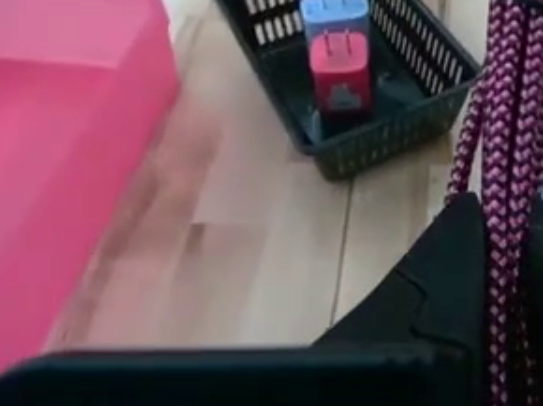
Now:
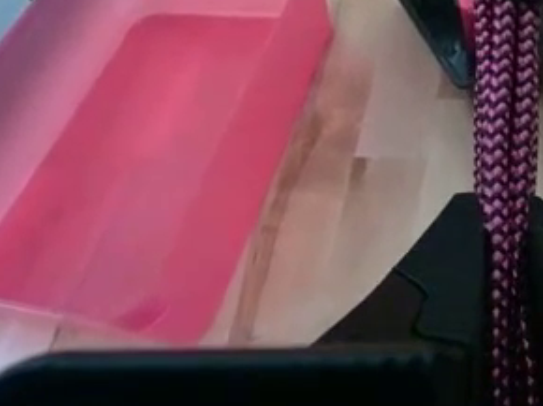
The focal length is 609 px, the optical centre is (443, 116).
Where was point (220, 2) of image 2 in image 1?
[52, 48]
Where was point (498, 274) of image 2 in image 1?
on the gripper
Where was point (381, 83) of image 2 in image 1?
[227, 142]
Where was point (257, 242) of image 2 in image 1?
[70, 319]
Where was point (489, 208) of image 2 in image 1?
on the gripper
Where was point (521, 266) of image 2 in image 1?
on the gripper
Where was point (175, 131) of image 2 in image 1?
out of view
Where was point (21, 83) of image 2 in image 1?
out of view
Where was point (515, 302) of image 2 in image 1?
on the gripper
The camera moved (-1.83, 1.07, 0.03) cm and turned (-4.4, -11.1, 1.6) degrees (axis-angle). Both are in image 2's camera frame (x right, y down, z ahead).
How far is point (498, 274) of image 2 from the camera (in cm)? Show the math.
Match in image 1: it moves with the camera, so can't triangulate
Estimated depth ≈ 8.9 cm
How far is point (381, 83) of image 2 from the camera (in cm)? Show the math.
Match in image 1: (227, 142)
Lens distortion: small
With the camera's turn undone = (227, 142) rotated by (4.4, 11.1, -1.6) degrees = (353, 99)
Disparity in x = 353 - 381 = -28 px
Pixels from centre = 353 - 443 = -90 px
Depth = (focal length · move right - pixels from centre · move ahead) / disparity = (609 · (-1.83) - (-90) · 0.03) / (-28) = (-1114.47 - (-2.7)) / (-28) = -1111.77 / (-28) = 39.7 cm
